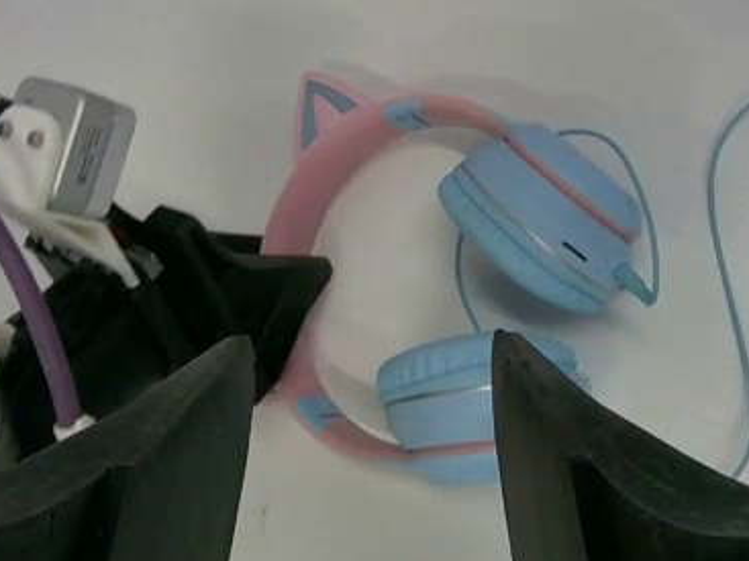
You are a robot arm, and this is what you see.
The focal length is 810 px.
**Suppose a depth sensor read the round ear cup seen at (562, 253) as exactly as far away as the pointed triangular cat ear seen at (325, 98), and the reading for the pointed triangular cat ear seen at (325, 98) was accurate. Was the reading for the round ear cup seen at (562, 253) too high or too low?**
too high

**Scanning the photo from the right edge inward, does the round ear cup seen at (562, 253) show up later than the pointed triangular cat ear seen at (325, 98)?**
no

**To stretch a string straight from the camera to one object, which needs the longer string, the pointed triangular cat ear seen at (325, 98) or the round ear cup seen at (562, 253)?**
the pointed triangular cat ear

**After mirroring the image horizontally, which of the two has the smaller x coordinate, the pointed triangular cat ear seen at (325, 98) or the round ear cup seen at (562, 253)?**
the round ear cup

